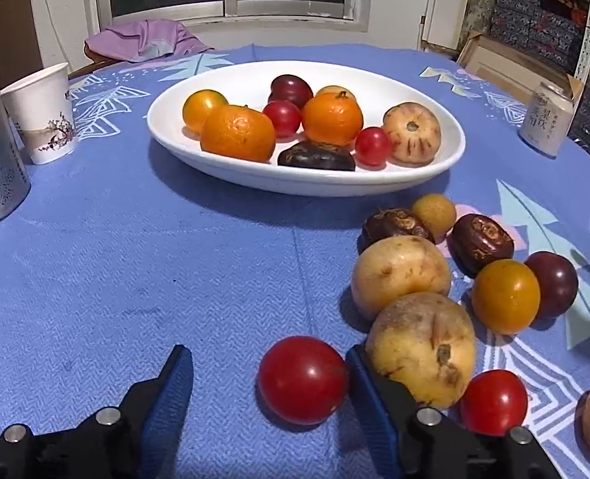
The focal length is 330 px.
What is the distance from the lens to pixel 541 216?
230 millimetres

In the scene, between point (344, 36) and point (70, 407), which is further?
point (344, 36)

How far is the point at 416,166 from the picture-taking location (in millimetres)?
232

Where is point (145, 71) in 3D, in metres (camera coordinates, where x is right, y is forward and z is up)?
(-0.215, 0.414, 0.258)

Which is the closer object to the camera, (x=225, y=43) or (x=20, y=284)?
(x=20, y=284)

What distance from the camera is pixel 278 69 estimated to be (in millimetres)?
338

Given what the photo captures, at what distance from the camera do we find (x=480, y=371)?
0.130 metres

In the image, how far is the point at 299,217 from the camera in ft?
0.643

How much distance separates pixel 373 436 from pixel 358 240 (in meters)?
0.123

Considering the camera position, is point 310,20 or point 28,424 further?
point 310,20

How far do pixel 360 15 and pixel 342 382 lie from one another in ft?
5.274

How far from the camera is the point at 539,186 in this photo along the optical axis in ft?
0.892

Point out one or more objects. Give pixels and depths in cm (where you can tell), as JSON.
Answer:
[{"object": "red tomato", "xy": [302, 380], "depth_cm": 9.5}, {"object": "drink can", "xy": [547, 118]}, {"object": "purple cloth", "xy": [148, 40], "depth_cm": 84.4}, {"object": "paper cup", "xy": [43, 114], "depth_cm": 21.1}, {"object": "white oval bowl", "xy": [380, 180], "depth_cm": 16.8}, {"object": "big yellowish fruit", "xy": [423, 346], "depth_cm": 10.0}]

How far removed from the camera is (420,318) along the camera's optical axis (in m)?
0.106

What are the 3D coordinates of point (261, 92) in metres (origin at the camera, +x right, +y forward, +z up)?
(-0.032, 0.323, 0.155)

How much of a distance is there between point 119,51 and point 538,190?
1.128m

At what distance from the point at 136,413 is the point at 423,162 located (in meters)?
0.232

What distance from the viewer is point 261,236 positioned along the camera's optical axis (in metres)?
0.183
